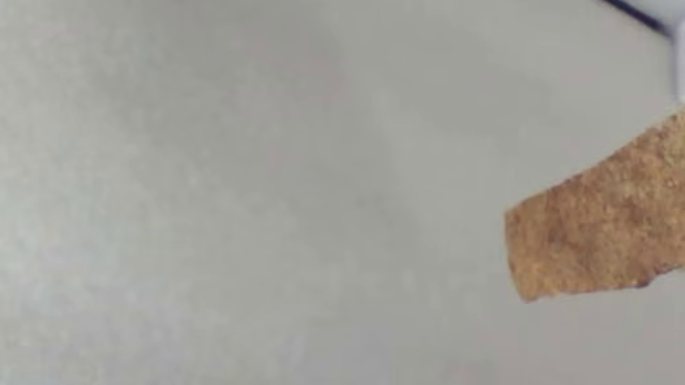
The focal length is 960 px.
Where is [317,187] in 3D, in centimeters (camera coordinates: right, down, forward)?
(-1.3, -0.3, 50.8)

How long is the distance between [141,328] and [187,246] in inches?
1.77

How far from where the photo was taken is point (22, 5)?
455mm

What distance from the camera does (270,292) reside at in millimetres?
479

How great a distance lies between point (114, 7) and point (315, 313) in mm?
185

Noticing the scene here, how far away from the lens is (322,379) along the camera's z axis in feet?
1.576

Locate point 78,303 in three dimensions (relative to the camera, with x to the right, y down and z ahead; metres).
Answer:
(-0.118, 0.050, 0.433)

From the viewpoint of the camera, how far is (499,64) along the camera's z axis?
597mm

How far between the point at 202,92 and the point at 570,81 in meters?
0.254

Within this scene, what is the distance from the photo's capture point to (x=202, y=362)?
45.3cm

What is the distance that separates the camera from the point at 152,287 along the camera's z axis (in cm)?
45.1

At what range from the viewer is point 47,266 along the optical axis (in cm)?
43.0

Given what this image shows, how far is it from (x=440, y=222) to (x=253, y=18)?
0.498 feet

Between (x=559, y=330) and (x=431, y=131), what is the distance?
5.15 inches

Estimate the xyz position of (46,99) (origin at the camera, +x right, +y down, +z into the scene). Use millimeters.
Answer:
(-140, -43, 448)

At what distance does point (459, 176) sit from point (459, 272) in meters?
0.055

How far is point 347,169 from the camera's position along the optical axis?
1.710 ft

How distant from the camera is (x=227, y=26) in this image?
50.9 centimetres
